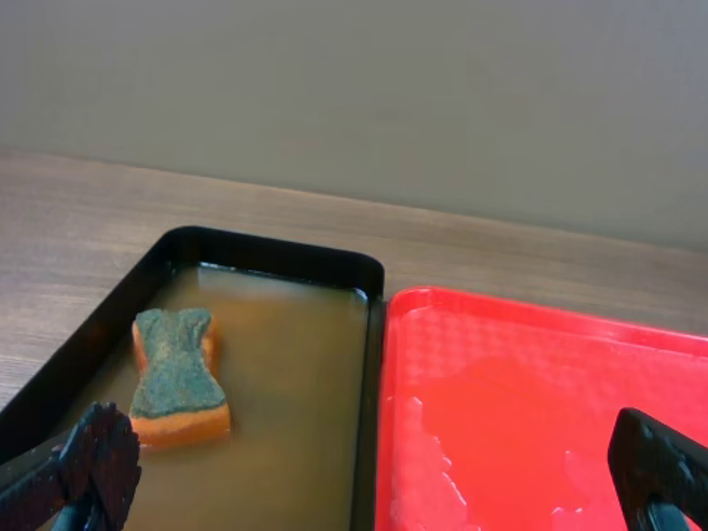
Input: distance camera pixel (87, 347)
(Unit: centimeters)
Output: About 30.1 cm.
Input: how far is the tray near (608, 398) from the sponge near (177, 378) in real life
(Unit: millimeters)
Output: About 311 mm.
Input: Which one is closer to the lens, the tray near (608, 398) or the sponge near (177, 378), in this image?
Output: The sponge.
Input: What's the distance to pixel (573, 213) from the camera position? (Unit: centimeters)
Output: About 63.9 cm.
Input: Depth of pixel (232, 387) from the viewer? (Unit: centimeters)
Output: About 31.8 cm.
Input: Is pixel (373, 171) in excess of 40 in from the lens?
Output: No.
